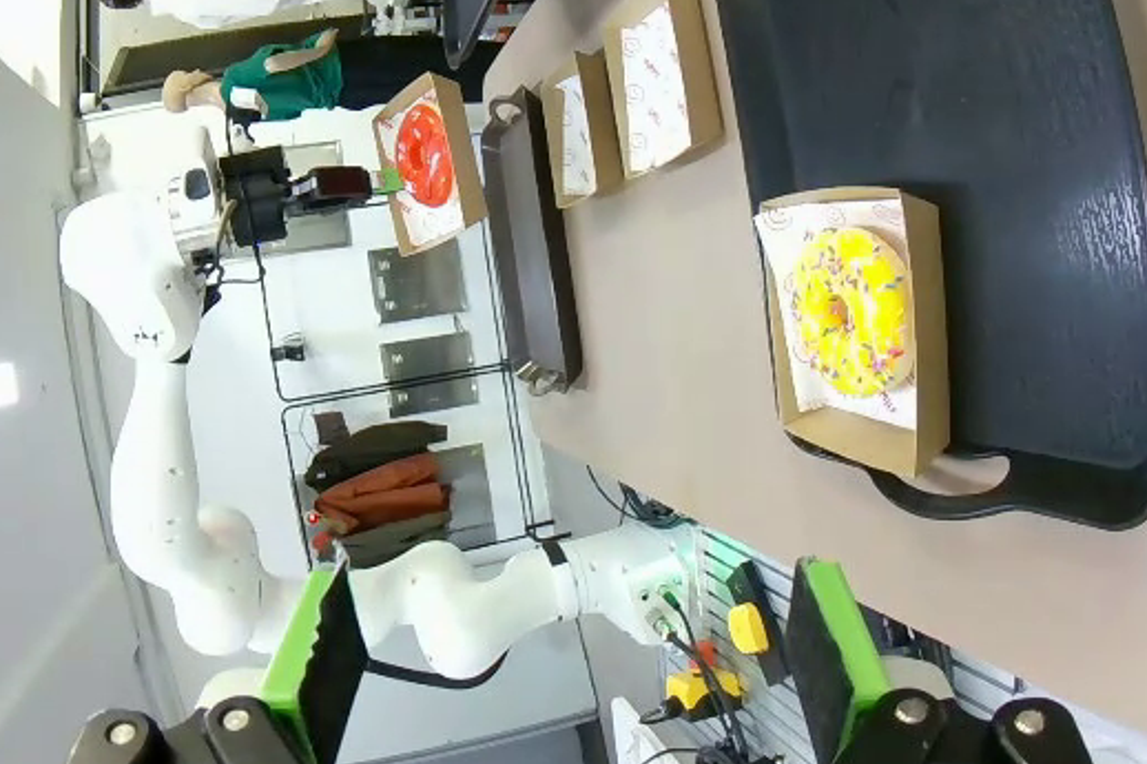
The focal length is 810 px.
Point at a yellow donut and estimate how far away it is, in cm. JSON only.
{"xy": [851, 302], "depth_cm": 40.4}
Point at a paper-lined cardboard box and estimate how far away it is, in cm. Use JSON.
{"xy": [594, 153], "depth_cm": 75.5}
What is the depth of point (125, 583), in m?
3.66
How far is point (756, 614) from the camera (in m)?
0.90
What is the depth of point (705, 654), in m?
1.06
